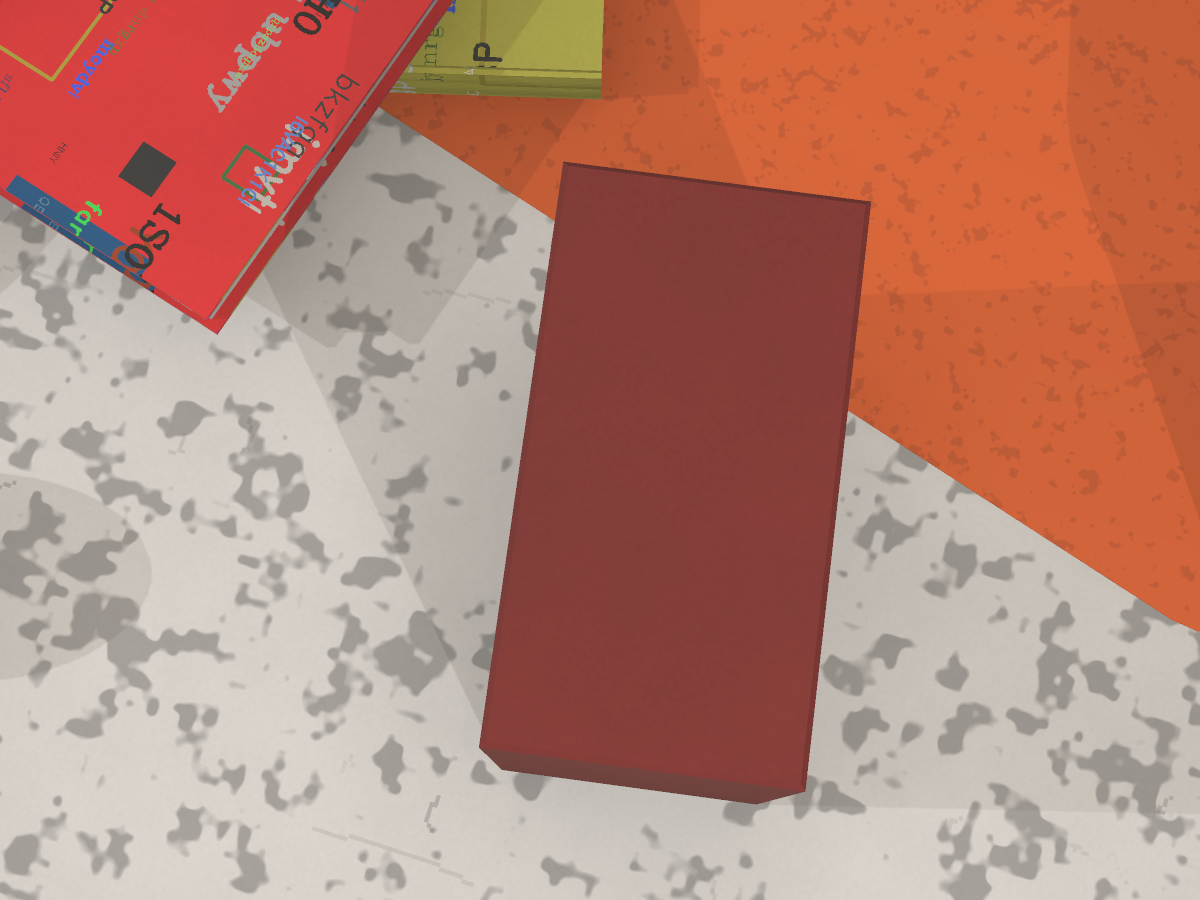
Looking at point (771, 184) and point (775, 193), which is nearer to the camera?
point (775, 193)

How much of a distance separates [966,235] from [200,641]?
0.479 feet

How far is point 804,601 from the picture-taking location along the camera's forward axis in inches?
10.01

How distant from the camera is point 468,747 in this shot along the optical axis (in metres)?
0.32

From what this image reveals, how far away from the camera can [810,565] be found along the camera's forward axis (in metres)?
0.26

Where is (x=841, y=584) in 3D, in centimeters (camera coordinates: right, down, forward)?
(4.0, 2.2, 32.9)

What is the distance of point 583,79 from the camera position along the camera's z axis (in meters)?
0.34

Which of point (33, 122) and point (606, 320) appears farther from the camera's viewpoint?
point (33, 122)

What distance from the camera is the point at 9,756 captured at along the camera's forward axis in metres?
0.32

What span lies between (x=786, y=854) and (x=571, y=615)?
0.286ft

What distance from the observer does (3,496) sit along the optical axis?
331 millimetres

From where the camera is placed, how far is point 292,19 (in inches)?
12.84

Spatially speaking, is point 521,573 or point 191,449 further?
point 191,449

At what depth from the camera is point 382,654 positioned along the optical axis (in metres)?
0.33

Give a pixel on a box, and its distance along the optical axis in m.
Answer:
(678,487), 0.257 m

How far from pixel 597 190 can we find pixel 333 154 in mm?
81

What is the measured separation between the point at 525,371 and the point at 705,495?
0.281ft

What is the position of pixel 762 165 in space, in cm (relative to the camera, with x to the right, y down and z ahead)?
(2.8, -4.9, 34.3)
